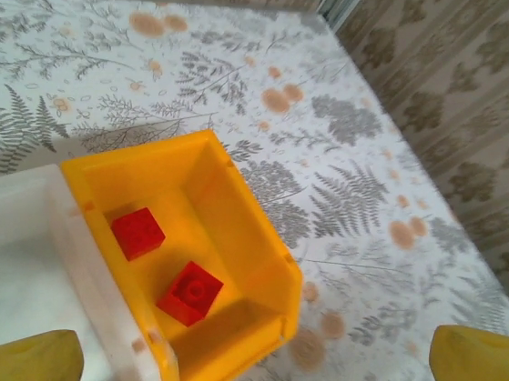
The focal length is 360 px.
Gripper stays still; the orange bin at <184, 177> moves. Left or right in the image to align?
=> Right
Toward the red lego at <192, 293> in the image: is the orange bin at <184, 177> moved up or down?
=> Down
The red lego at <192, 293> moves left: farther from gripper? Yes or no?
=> Yes
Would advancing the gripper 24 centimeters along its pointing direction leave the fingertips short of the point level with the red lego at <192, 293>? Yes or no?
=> No
